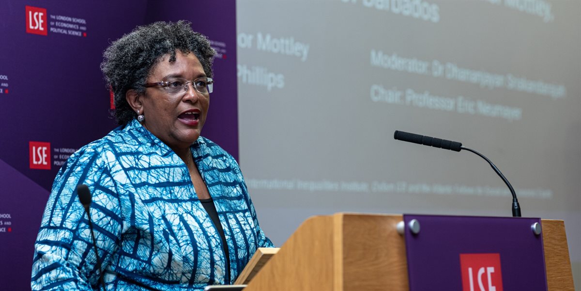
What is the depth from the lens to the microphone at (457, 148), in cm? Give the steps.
Edge pixels: (395, 130), (521, 213)
True size across the line of sight ≈ 30.6 cm
Size in pixels = √((521 − 395)² + (213 − 130)²) = 151 px
Focal length ≈ 2780 px
Distance from the camera = focal length × true size ÷ size in pixels = 2780 × 30.6 ÷ 151 = 563.4 cm
